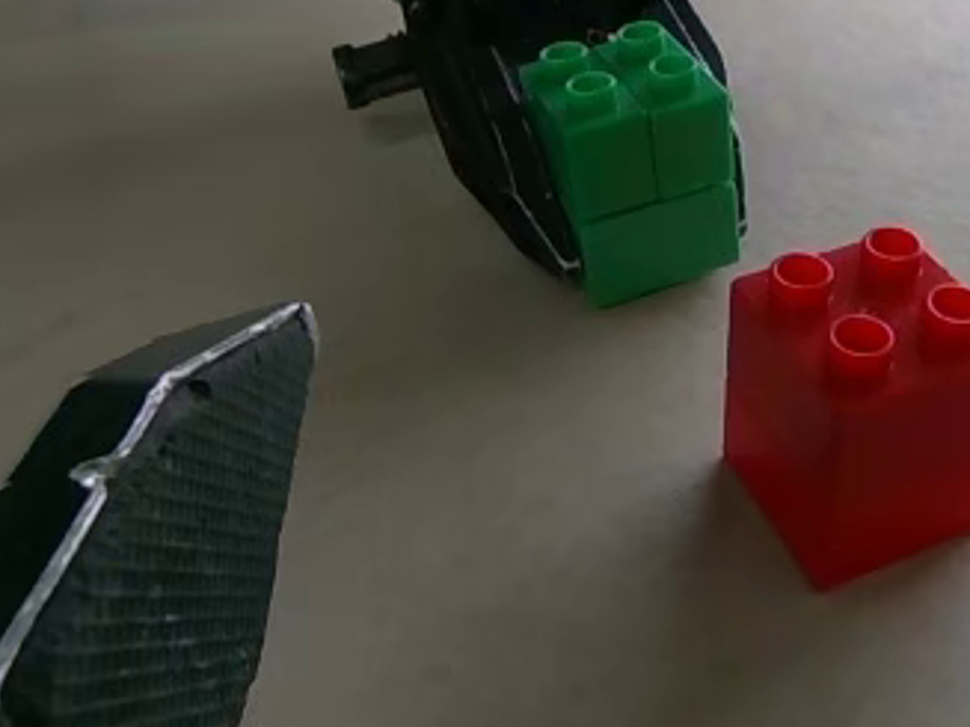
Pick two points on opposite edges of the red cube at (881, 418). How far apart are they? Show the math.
Physical size ≈ 4.7 cm
Edges: (819, 256), (929, 544)
Apparent size = √((929 - 819)² + (544 - 256)²) = 308 px
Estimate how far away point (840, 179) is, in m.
0.260
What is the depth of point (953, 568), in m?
0.176
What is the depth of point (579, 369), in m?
0.214
